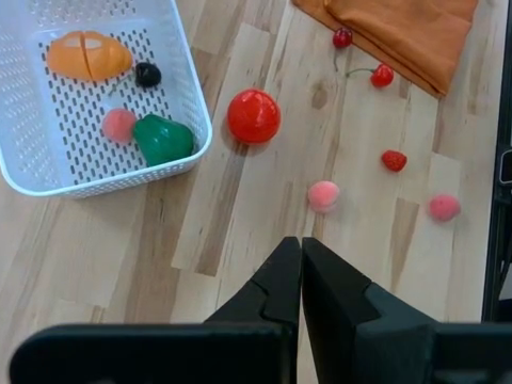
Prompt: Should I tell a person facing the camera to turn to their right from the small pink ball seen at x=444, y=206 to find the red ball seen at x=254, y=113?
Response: Yes.

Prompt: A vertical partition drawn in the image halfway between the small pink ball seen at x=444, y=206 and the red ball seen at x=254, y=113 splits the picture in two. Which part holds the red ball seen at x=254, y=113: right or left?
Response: Left.

